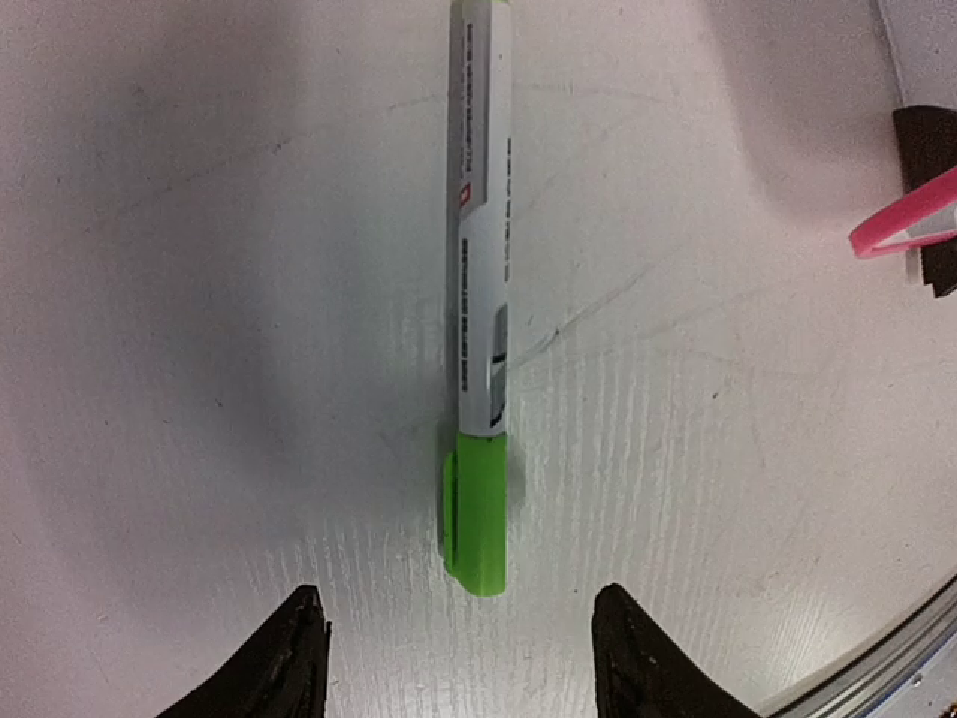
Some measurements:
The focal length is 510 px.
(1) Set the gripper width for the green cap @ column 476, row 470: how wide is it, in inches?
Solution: 0.6 in
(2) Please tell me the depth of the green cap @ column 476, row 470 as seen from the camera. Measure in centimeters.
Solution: 10.9 cm
